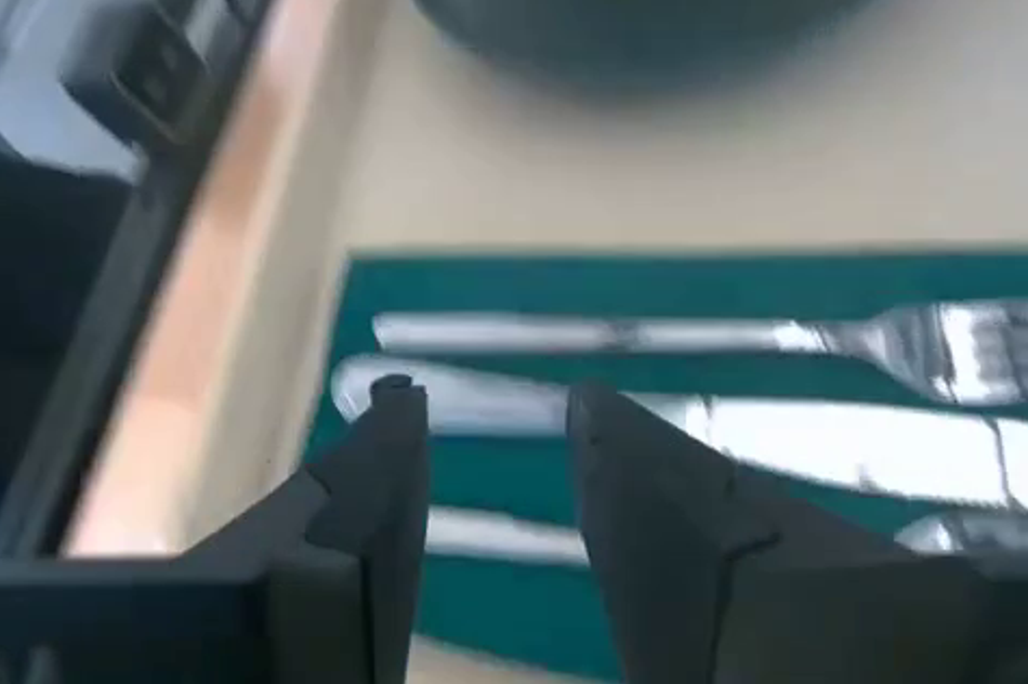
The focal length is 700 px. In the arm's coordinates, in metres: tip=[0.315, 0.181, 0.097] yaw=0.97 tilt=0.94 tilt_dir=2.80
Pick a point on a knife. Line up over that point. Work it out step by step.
Knife: at (834, 440)
Where the gripper would land: (594, 538)
Gap right in the image ≈ 0.062 m
Gap up in the image ≈ 0.019 m
Image right, in the arm's axes = (cos(yaw), sin(yaw)) = (cos(0.97), sin(0.97)) = (0.565, 0.825)
Image up, in the arm's axes = (-sin(yaw), cos(yaw)) = (-0.825, 0.565)
Move = gap right · image right + gap up · image up = 0.062 · (0.565, 0.825) + 0.019 · (-0.825, 0.565) = (0.019, 0.062) m
Target = tip + move = (0.315, 0.181) + (0.019, 0.062) = (0.334, 0.243) m
Distance to move = √(0.019² + 0.062²) = 0.065 m
Lined up already (within 0.02 m)? 0.065 ≥ 0.02, so no
